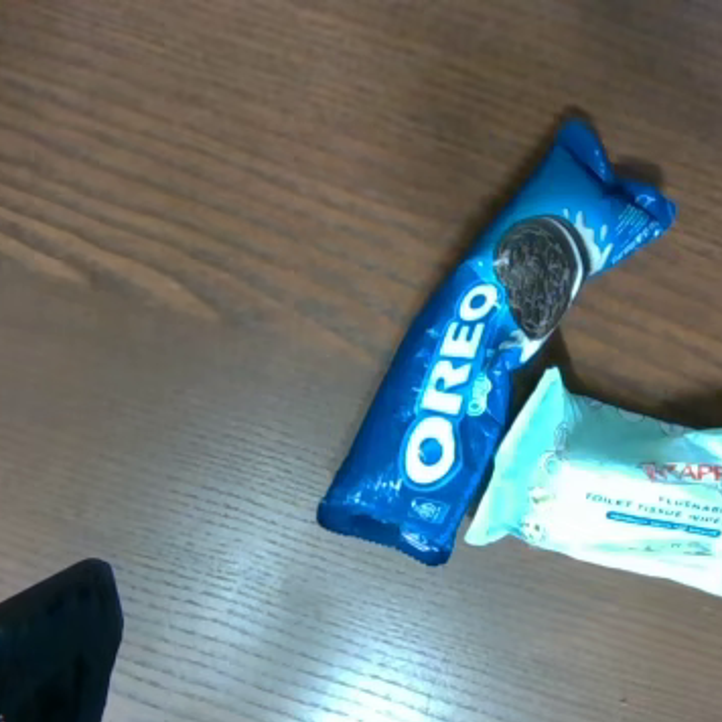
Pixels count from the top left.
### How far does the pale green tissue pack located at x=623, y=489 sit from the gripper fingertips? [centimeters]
18.4

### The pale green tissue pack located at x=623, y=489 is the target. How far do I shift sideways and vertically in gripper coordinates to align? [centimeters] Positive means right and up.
7.7, -8.6

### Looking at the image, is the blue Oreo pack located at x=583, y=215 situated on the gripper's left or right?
right

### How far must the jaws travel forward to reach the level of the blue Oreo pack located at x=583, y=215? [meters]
0.191

